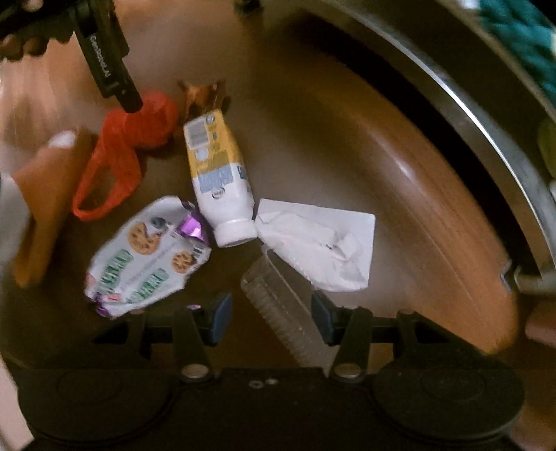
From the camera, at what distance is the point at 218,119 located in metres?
0.240

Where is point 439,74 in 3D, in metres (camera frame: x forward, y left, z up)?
(0.164, -0.151, 0.148)

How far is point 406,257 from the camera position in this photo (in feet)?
0.867

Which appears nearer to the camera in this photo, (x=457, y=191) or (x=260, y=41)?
(x=457, y=191)

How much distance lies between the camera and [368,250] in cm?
26.7

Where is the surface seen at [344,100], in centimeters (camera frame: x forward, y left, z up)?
(27.9, -8.8, 16.8)

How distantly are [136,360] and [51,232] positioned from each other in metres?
0.335

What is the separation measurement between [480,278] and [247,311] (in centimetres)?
29.9

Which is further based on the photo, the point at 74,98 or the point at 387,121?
the point at 74,98

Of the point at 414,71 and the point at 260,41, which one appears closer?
the point at 414,71

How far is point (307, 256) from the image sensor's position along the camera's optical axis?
0.873 ft

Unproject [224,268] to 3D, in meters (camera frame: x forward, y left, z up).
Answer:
(0.278, 0.054, -0.035)

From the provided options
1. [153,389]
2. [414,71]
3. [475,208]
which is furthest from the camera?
[475,208]

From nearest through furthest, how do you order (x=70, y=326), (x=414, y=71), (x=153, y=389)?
(x=153, y=389) < (x=414, y=71) < (x=70, y=326)

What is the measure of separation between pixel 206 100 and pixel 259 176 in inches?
4.41

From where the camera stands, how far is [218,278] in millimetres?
278

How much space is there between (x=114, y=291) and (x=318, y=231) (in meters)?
0.247

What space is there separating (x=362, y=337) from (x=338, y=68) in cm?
33.3

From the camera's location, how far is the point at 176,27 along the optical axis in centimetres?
30.4

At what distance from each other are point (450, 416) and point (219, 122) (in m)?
0.272

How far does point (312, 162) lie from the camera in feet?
0.911

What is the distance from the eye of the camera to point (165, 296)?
0.889 feet

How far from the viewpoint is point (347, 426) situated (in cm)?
3.9
